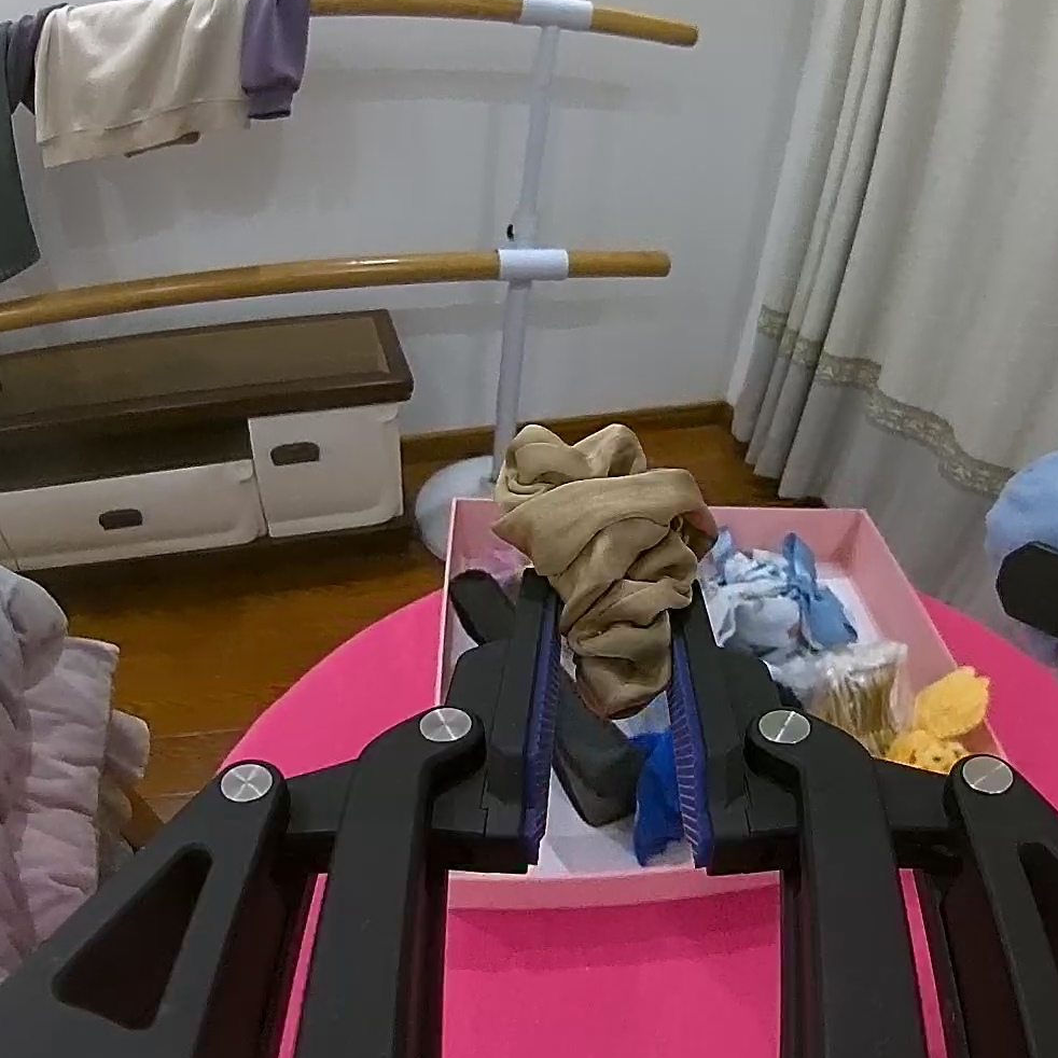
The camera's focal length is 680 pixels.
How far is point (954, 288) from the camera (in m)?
1.293
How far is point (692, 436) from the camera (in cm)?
206.7
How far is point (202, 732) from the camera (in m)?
1.013
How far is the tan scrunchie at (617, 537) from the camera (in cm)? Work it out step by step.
True size ≈ 2.9 cm
Edges: (552, 584), (704, 504)
Size in pixels = sqrt((704 - 552)^2 + (584 - 504)^2) = 172 px
Depth = focal length * true size / size in pixels = 680 * 2.9 / 172 = 11.5 cm
